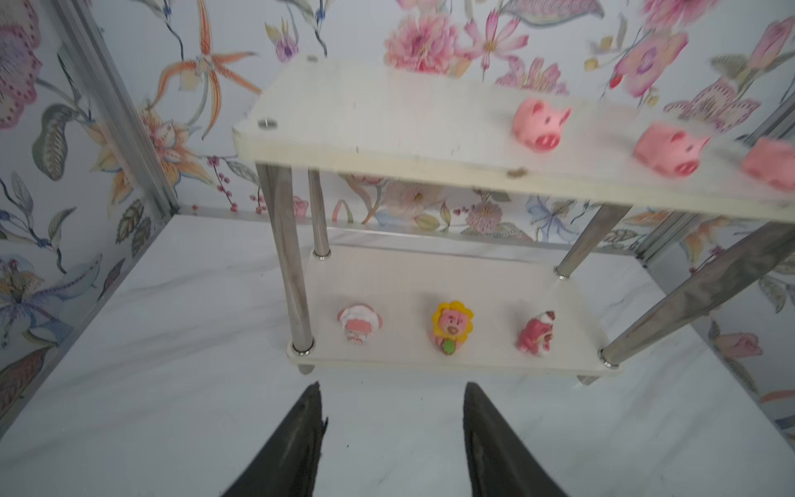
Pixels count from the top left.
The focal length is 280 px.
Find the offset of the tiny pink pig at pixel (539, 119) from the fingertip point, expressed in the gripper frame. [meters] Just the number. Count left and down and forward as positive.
-0.107, -0.071, 0.158
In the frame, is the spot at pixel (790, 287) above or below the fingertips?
above
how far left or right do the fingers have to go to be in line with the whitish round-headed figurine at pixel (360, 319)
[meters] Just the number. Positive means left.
0.042
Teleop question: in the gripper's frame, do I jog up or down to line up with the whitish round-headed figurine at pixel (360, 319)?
down
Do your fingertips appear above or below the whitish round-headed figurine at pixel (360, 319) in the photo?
below
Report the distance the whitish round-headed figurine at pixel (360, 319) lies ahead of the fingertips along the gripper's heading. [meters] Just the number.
0.211
